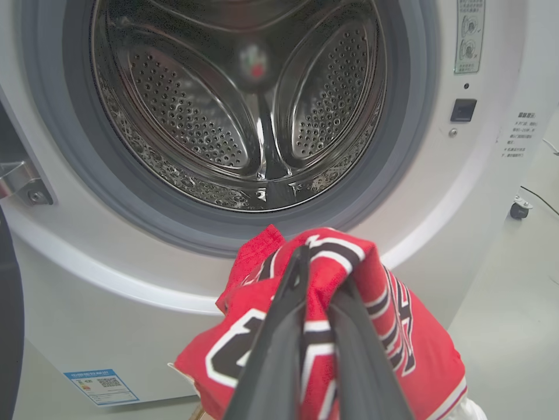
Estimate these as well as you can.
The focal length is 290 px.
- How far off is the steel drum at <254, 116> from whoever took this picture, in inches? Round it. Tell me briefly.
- The distance from the camera to the steel drum at <254, 116> is 24 in.
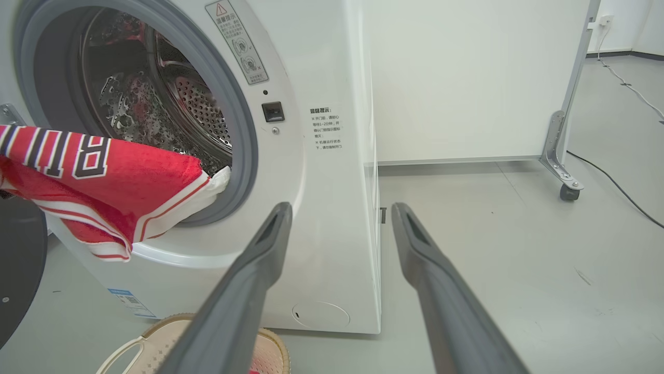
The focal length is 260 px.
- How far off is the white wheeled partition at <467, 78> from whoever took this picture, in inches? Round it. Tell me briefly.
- The distance from the camera to the white wheeled partition at <467, 78> is 28 in.
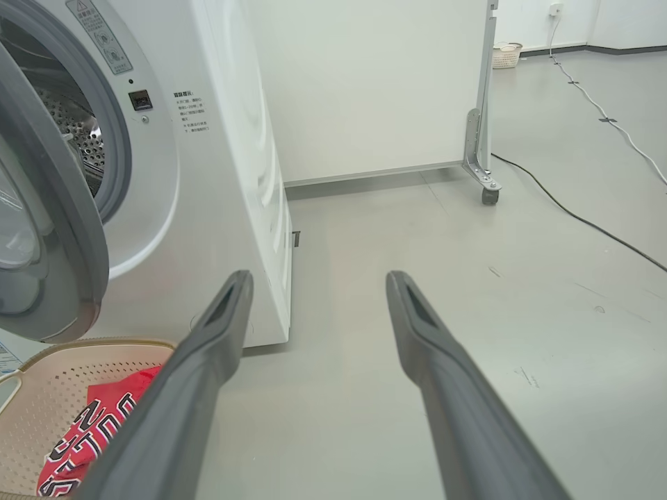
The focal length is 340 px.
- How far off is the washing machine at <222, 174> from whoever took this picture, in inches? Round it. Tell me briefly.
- The distance from the camera to the washing machine at <222, 174> is 17 in.
